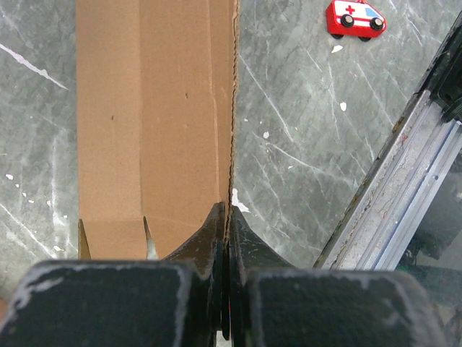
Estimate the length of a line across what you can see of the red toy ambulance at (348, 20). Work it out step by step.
Real size ≈ 7.2 cm
Opposite edges: (326, 20), (385, 20)
Size in the image = 385 − 326 = 59 px
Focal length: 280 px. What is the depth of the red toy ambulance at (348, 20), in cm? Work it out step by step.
Distance from the camera = focal length × real size / size in the image = 280 × 7.2 / 59 = 34.2 cm
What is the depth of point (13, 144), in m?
0.27
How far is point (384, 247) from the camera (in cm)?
35.2
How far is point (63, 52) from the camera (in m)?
0.28
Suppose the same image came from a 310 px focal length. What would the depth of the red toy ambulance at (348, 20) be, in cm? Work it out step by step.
Distance from the camera = focal length × real size / size in the image = 310 × 7.2 / 59 = 37.8 cm
